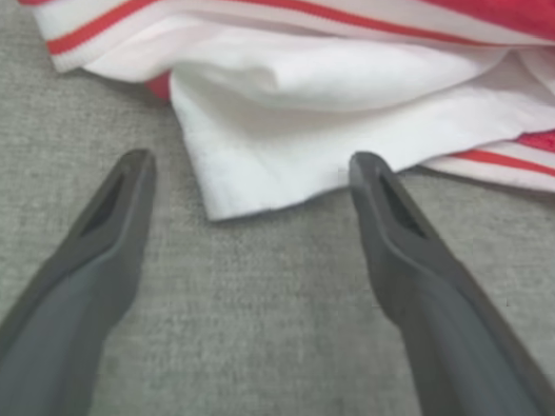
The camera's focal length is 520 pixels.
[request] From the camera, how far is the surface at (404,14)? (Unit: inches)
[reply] About 4.4in.
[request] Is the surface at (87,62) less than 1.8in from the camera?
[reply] No.
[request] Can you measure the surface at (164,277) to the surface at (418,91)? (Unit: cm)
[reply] About 7.0cm.
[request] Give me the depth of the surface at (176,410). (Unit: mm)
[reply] About 88mm.
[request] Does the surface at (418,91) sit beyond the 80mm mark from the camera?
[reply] Yes.
